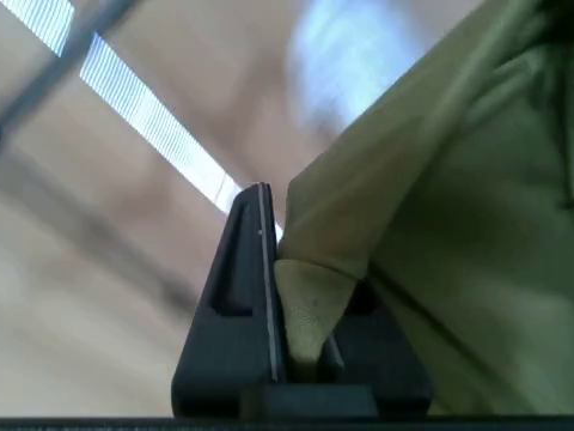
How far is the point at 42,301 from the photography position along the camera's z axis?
2.525ft

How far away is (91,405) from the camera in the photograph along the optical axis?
3.227ft

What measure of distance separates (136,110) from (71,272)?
36.2cm

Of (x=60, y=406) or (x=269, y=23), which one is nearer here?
(x=269, y=23)

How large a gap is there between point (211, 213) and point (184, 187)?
80mm

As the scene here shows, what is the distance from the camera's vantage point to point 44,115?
0.612 meters

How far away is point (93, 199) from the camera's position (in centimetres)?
69.6

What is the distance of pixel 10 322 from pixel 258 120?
2.241 ft

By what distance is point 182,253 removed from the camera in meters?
0.822

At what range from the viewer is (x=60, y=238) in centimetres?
71.9

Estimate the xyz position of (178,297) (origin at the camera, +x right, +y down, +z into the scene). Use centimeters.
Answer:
(-24.9, 18.8, 87.4)

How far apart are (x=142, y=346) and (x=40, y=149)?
52.6cm

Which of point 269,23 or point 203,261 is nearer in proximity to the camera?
point 269,23

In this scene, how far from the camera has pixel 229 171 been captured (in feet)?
2.468

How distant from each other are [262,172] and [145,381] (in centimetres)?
65.3

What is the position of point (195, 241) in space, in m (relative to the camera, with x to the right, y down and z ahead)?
(-0.197, 0.055, 0.822)

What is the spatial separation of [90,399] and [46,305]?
350 millimetres

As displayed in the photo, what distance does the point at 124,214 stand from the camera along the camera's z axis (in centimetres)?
73.6

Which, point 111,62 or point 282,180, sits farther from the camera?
point 282,180

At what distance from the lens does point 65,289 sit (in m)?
0.768

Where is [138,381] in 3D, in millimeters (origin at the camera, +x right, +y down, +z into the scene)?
(-392, 436, 989)
